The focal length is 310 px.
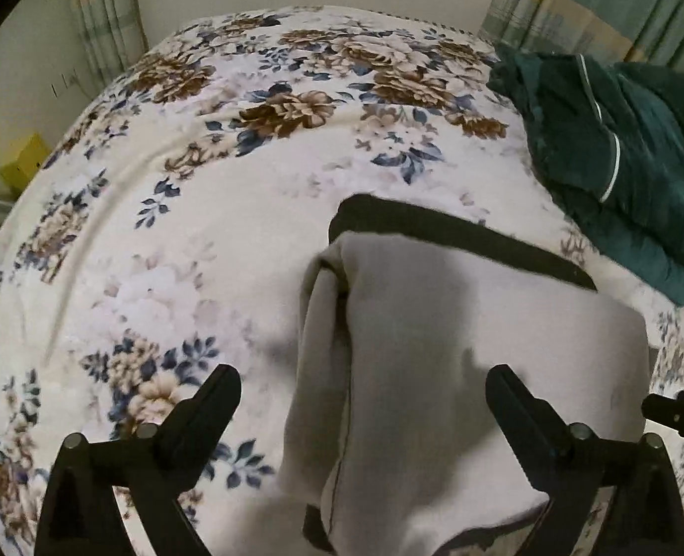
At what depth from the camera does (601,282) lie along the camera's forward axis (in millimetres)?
320

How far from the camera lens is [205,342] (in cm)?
25.4

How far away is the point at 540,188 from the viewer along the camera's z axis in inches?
14.75

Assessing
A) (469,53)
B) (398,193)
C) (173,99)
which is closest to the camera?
(398,193)

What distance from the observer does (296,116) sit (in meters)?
0.38

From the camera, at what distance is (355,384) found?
118mm

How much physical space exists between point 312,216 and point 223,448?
0.24 m

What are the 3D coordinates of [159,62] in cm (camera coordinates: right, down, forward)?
(-42.5, -48.5, 46.9)

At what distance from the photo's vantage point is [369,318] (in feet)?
0.42

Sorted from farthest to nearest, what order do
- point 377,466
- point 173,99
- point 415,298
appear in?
1. point 173,99
2. point 415,298
3. point 377,466

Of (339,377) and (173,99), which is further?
(173,99)

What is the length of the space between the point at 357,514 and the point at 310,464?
2.9 cm

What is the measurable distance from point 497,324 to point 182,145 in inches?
16.50

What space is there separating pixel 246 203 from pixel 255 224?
0.03 meters

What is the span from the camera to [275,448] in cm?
22.3

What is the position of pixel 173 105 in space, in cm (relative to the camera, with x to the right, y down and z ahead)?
(-28.5, -28.5, 39.0)

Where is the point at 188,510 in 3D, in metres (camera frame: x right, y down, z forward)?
(-0.140, 0.204, 0.185)

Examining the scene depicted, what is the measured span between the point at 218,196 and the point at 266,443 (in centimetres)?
26.2

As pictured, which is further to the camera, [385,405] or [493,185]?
[493,185]

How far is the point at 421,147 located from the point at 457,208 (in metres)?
0.10

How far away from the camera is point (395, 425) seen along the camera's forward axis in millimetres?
111

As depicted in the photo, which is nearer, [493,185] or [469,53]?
[493,185]

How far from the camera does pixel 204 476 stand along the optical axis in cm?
20.3
